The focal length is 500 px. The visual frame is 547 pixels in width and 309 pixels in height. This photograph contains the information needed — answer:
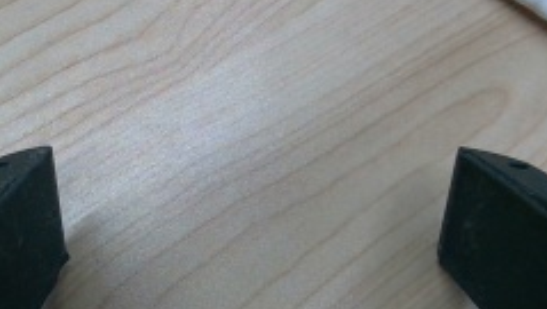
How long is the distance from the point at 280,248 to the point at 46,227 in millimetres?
46

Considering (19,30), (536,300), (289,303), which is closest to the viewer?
(536,300)

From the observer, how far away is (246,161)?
0.367 ft

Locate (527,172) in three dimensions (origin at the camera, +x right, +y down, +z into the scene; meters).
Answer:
(0.041, 0.003, 0.084)

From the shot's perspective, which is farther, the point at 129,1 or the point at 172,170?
the point at 129,1

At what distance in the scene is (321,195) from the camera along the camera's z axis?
110 mm

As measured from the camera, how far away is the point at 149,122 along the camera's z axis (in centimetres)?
11.4

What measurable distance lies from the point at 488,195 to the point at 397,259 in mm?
27

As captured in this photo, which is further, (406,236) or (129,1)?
(129,1)

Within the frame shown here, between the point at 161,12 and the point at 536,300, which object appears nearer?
the point at 536,300

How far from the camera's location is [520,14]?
14.0 cm

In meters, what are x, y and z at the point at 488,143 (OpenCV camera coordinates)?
(0.049, -0.002, 0.121)

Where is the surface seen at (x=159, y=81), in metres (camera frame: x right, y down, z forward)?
(-0.028, -0.017, 0.119)

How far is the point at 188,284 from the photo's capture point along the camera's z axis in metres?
0.098

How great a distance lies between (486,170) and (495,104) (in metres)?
0.047

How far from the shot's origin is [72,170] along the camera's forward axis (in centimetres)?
10.6

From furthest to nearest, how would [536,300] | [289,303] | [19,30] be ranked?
[19,30] → [289,303] → [536,300]

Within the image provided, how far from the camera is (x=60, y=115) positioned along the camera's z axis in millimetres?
112

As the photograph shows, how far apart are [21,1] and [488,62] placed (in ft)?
0.393

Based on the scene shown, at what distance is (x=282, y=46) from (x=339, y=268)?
57 millimetres

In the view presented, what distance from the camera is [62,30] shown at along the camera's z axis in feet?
0.403

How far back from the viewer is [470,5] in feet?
0.460

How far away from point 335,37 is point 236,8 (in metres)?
0.026
